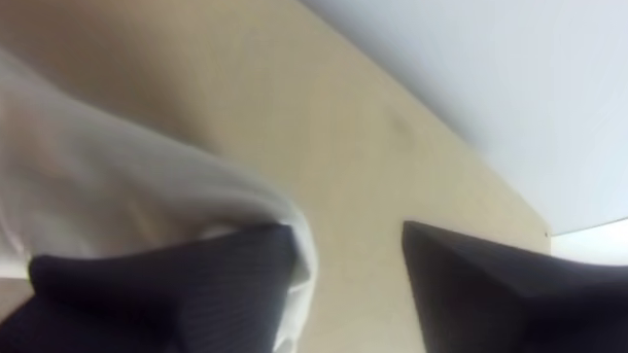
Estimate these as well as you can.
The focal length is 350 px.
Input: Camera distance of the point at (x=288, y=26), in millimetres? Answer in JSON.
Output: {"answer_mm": 235}
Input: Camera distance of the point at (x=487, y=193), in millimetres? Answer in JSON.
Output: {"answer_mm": 331}
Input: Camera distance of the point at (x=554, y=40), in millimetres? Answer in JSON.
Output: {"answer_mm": 299}
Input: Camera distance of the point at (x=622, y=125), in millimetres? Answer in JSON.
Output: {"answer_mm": 347}
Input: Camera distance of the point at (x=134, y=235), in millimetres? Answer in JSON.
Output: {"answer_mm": 142}
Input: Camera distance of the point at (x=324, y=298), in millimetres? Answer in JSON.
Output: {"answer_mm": 205}
